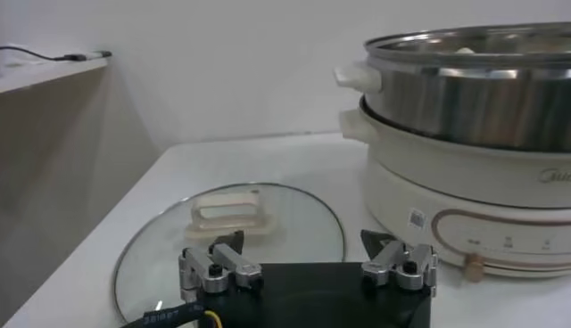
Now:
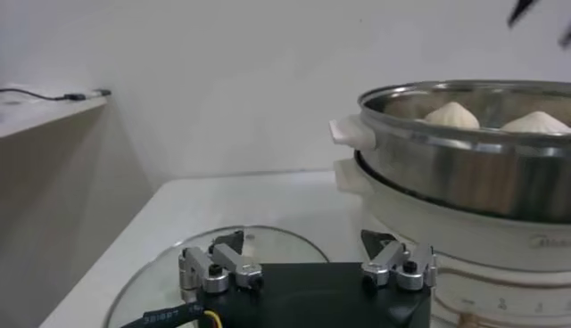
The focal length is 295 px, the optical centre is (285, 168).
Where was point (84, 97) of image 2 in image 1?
[84, 58]
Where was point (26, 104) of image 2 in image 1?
[27, 66]
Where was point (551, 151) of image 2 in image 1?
[570, 72]
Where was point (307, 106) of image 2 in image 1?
[312, 65]
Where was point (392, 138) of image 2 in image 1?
[398, 75]
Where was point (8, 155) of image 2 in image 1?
[14, 120]
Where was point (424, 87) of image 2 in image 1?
[434, 36]
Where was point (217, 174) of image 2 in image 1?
[221, 137]
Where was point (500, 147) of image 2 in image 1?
[516, 72]
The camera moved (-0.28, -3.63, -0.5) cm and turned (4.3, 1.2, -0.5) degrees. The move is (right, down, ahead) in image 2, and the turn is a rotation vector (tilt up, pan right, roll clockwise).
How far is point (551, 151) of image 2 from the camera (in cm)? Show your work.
Match in image 1: (570, 72)
Lens distortion: small
Without the rotation = (570, 72) rotated by (-4.3, -1.2, 0.5) degrees = (553, 100)
Parallax in y = 100 − 151 = -51 px
Pixels from centre = 100 − 168 = -68 px
Depth = (focal length × move down − pixels from centre × move ahead) ÷ parallax = (295 × (-3.63) − (-68) × (-0.5)) ÷ (-51) = (-1070.85 − 34) ÷ (-51) = -1104.85 ÷ (-51) = 21.7 cm
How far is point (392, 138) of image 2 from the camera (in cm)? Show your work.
Match in image 1: (398, 75)
Lens distortion: small
Without the rotation = (398, 75) rotated by (-4.3, -1.2, 0.5) degrees = (389, 100)
Parallax in y = 100 − 138 = -38 px
Pixels from centre = 100 − 168 = -68 px
Depth = (focal length × move down − pixels from centre × move ahead) ÷ parallax = (295 × (-3.63) − (-68) × (-0.5)) ÷ (-38) = (-1070.85 − 34) ÷ (-38) = -1104.85 ÷ (-38) = 29.1 cm
